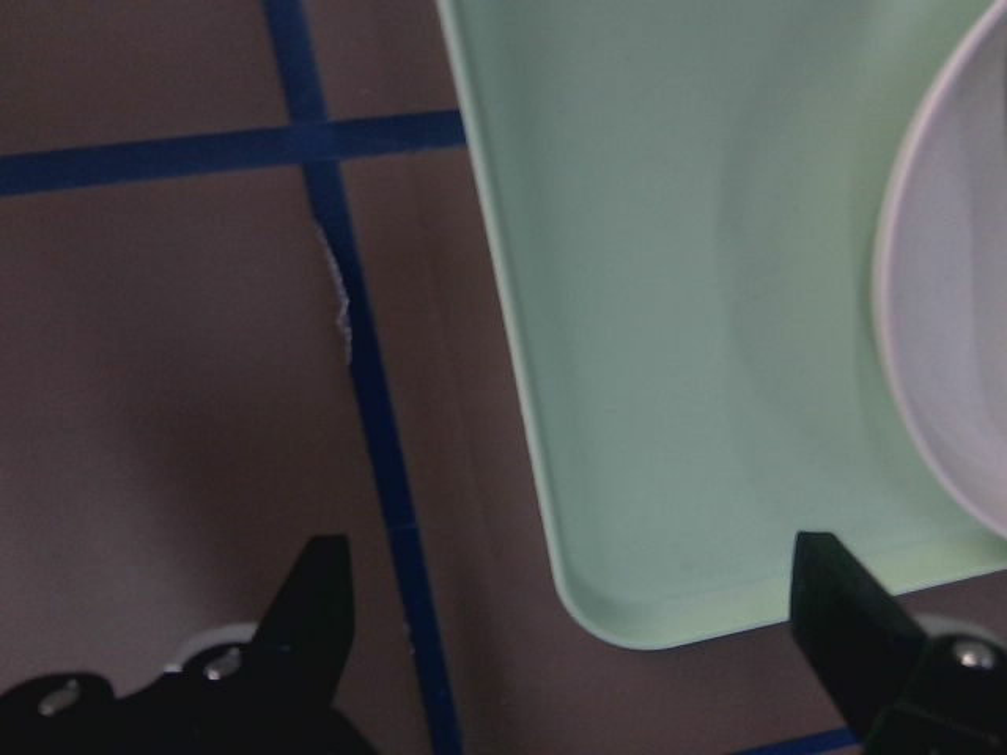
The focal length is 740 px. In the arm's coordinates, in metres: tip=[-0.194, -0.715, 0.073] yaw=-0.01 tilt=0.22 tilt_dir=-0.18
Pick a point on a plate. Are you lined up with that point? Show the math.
Plate: at (941, 228)
Spot straight below the gripper: (506, 442)
Offset right in the picture ≈ 0.136 m
Offset up in the picture ≈ 0.062 m
Picture right, in the arm's axes = (cos(yaw), sin(yaw)) = (cos(-0.01), sin(-0.01)) = (1.000, -0.010)
Picture up, in the arm's axes = (-sin(yaw), cos(yaw)) = (0.010, 1.000)
Move = offset right × picture right + offset up × picture up = 0.136 × (1.000, -0.010) + 0.062 × (0.010, 1.000) = (0.137, 0.061) m
New position = tip + move = (-0.194, -0.715) + (0.137, 0.061) = (-0.057, -0.654) m
Length of the move = √(0.137² + 0.061²) = 0.150 m
Lined up (within 0.02 m)? 0.150 ≥ 0.02, so no
